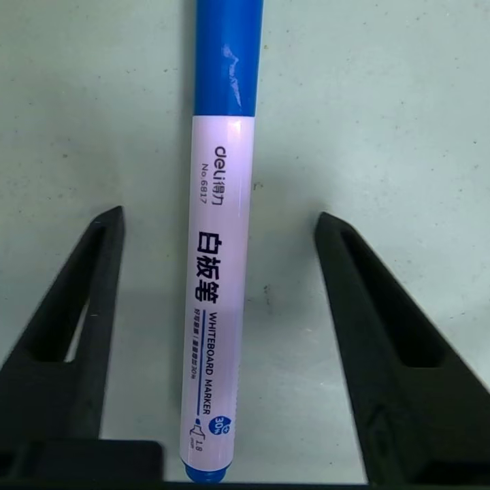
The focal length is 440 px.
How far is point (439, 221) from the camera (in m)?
0.119
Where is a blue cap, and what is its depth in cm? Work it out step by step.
Position in the image: (233, 73)
Endpoints: (195, 56), (258, 58)
Size in the image = sqrt((258 - 195)**2 + (58 - 56)**2) = 63 px
True size ~ 1.5 cm
Depth = focal length * true size / size in the image = 440 * 1.5 / 63 = 10.5 cm
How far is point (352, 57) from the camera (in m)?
0.110
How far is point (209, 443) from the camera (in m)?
0.123
